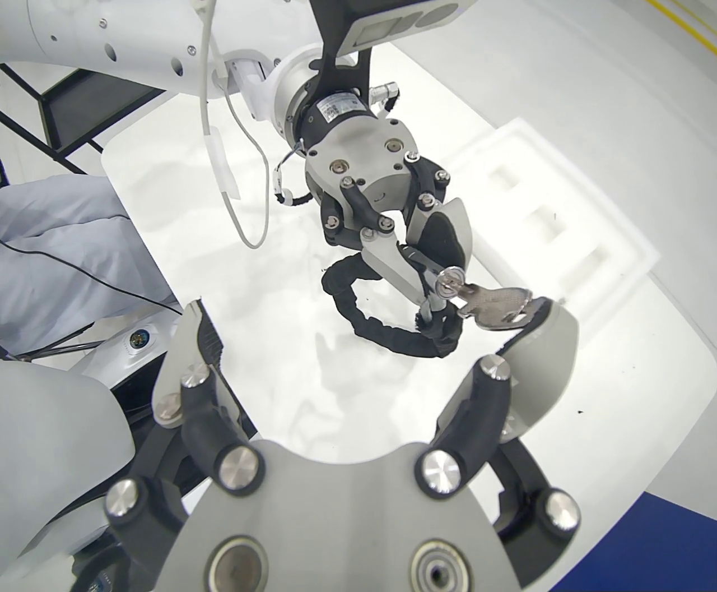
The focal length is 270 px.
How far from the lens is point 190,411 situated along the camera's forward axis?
0.070m

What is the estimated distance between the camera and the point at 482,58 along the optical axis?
48.72 inches

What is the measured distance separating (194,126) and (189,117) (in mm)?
26

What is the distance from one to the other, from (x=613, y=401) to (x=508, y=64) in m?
1.578

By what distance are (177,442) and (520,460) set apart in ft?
0.320

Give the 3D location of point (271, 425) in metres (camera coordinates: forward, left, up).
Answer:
(0.360, 0.105, -0.194)

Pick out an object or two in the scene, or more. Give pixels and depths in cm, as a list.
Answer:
- lock (450, 278): 13.8 cm

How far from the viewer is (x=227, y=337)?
1.283ft

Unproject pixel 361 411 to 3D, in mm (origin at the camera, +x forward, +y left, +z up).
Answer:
(361, -16, -174)

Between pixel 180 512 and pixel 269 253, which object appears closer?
pixel 180 512

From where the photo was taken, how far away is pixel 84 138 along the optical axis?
736 mm

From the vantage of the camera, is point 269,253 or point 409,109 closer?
point 269,253

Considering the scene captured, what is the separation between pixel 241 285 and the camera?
0.409m

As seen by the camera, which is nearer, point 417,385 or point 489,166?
point 417,385

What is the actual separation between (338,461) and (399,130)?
1.250ft

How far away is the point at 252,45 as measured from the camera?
187mm

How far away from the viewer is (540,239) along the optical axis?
37.5 centimetres

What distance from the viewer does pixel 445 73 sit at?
1222mm
